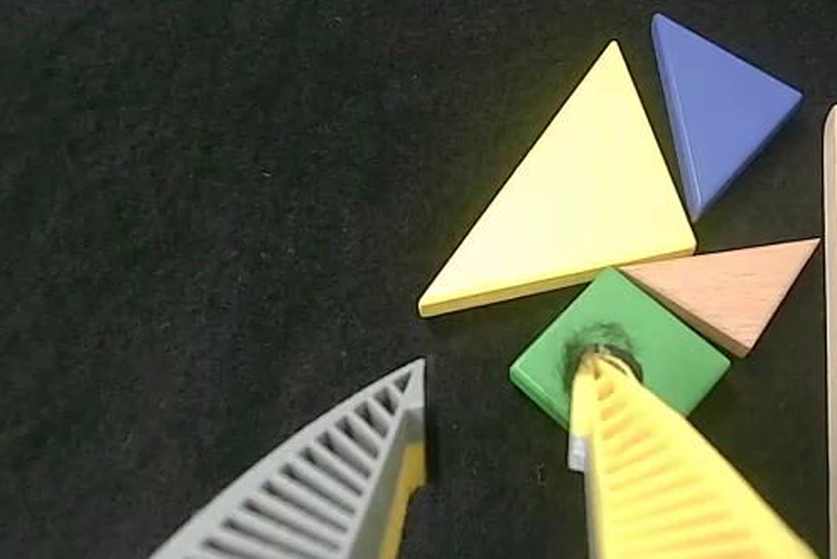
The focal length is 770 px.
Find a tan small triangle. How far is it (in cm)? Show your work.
Pixel: (731, 289)
Opposite edges: (719, 251), (733, 353)
Apparent span = √((733 - 719)² + (353 - 251)²) = 103 px
Actual span ≈ 2.4 cm
Distance = focal length × actual span / apparent span = 770 × 2.4 / 103 = 17.9 cm
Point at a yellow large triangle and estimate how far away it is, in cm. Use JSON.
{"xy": [572, 191], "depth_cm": 19.0}
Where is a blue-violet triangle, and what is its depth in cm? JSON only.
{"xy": [716, 103], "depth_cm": 20.1}
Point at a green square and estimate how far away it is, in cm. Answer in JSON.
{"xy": [640, 347], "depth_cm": 16.9}
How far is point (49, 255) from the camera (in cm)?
19.9
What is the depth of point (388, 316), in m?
0.185
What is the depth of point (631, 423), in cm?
11.8
